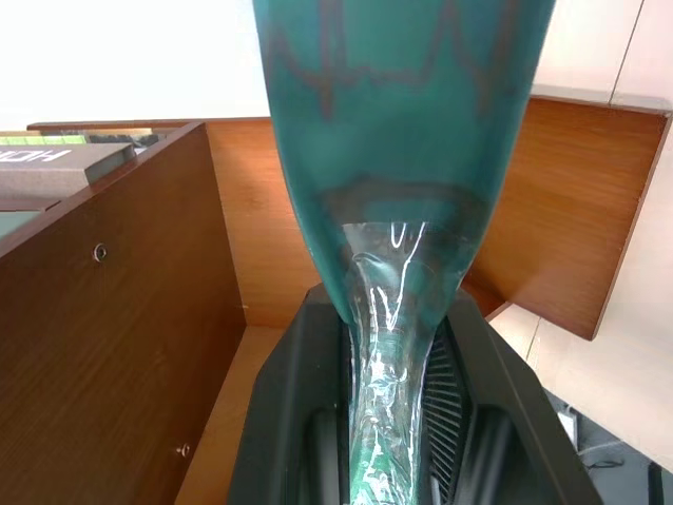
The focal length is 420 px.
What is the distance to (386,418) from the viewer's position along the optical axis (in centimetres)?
7.4

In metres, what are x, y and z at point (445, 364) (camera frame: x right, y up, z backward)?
(0.019, -0.019, -0.070)

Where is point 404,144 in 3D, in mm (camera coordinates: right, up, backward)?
(10, 16, -63)

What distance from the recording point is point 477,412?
0.061m

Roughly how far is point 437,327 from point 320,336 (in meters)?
0.021

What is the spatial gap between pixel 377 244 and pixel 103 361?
0.230 m

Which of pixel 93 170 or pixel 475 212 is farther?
pixel 93 170

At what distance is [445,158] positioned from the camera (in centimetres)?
6.4

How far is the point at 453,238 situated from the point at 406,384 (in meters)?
0.027

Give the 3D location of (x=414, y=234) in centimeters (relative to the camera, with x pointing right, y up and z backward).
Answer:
(1.2, 0.3, -6.6)

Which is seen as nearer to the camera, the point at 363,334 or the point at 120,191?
the point at 363,334

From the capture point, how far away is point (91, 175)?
0.805 feet

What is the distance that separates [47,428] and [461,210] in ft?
0.735

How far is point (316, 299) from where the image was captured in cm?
8.1

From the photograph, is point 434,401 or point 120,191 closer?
point 434,401

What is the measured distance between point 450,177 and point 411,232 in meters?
0.010

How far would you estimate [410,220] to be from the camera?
0.066 metres

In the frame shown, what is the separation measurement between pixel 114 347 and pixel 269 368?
0.714ft

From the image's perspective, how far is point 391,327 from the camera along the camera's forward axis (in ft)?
0.224

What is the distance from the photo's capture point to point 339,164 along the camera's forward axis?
65 mm

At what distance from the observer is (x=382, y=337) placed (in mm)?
69
